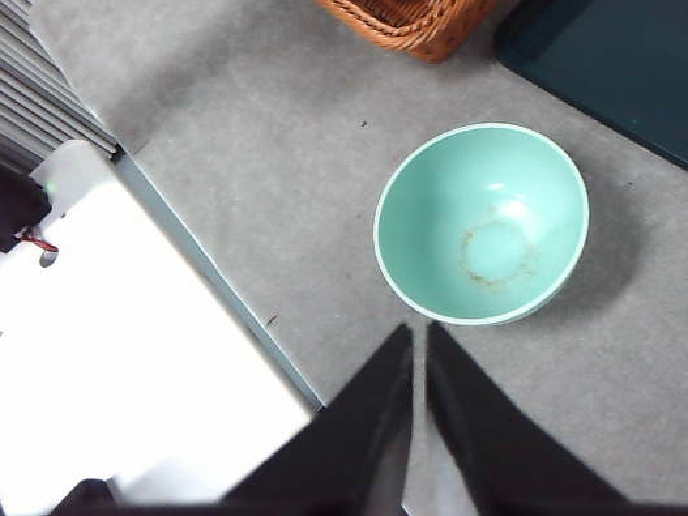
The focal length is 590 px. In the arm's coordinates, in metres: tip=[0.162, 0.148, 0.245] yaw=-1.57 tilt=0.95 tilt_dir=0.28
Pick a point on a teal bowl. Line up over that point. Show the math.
Teal bowl: at (482, 214)
Spot straight below the gripper: (565, 464)
Error right in the image: about -0.034 m
Error up in the image: about 0.148 m
Image right, in the arm's axes = (cos(yaw), sin(yaw)) = (cos(-1.57), sin(-1.57)) = (0.001, -1.000)
Image up, in the arm's axes = (-sin(yaw), cos(yaw)) = (1.000, 0.001)
Move = error right * image right + error up * image up = -0.034 * (0.001, -1.000) + 0.148 * (1.000, 0.001) = (0.148, 0.034) m
New position = tip + move = (0.162, 0.148) + (0.148, 0.034) = (0.310, 0.182) m
Distance to move = sqrt(0.148^2 + 0.034^2) = 0.152 m
Lined up already (within 0.02 m)? 0.152 >= 0.02, so no
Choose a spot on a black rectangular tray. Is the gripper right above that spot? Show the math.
Black rectangular tray: at (674, 26)
Spot straight below the gripper: (565, 464)
Error right in the image: about 0.104 m
Error up in the image: about 0.264 m
Image right, in the arm's axes = (cos(yaw), sin(yaw)) = (cos(-1.57), sin(-1.57)) = (0.001, -1.000)
Image up, in the arm's axes = (-sin(yaw), cos(yaw)) = (1.000, 0.001)
Move = error right * image right + error up * image up = 0.104 * (0.001, -1.000) + 0.264 * (1.000, 0.001) = (0.264, -0.104) m
New position = tip + move = (0.162, 0.148) + (0.264, -0.104) = (0.426, 0.044) m
Distance to move = sqrt(0.264^2 + (-0.104)^2) = 0.284 m
Lined up (within 0.02 m)? 0.284 >= 0.02, so no
